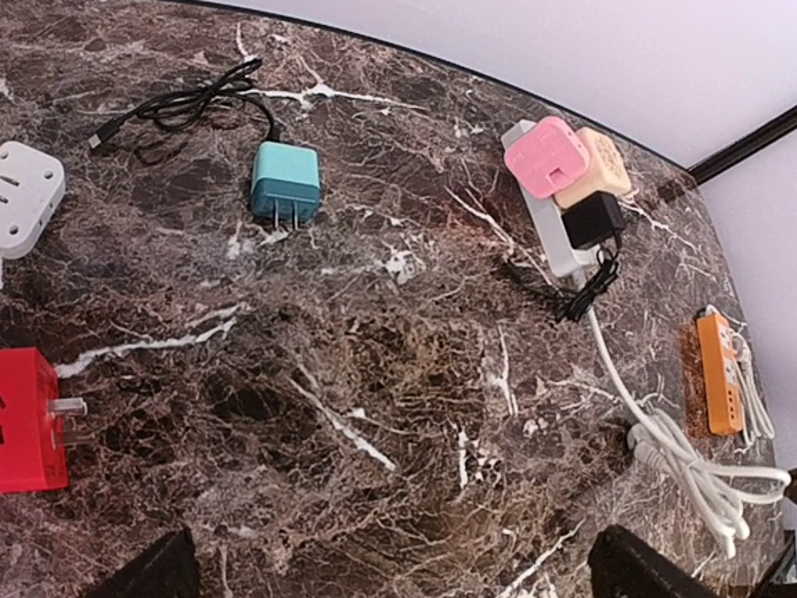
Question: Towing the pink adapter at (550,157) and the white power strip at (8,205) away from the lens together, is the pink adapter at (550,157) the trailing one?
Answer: no

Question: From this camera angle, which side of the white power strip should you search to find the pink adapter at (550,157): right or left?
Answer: right

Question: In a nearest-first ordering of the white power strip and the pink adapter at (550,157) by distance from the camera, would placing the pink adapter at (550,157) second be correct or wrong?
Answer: correct

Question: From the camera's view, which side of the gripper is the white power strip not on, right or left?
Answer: right

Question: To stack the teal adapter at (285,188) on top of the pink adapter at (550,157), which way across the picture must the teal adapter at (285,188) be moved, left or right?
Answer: right

